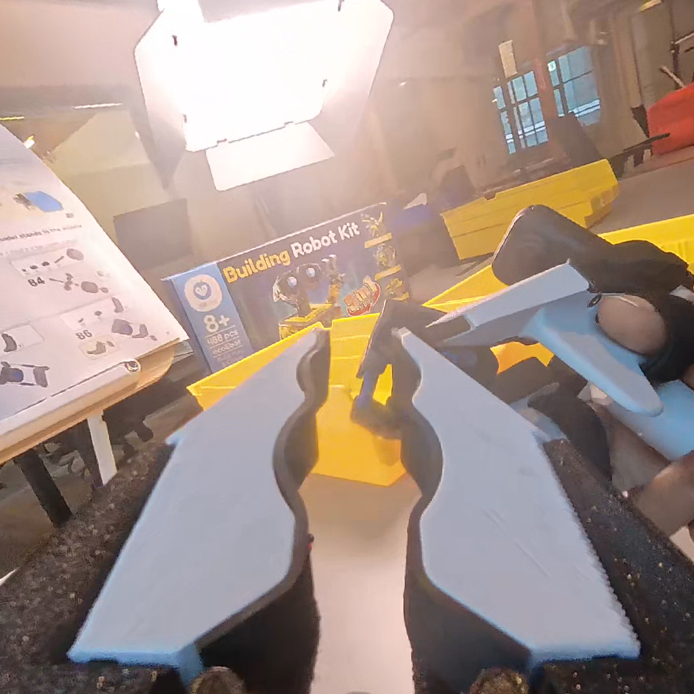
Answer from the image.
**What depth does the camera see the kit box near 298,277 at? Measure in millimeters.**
748

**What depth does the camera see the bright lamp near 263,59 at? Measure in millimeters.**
687

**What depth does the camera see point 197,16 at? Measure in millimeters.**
527

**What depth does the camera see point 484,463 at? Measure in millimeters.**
89

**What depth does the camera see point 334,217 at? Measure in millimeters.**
815

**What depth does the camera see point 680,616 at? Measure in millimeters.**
63

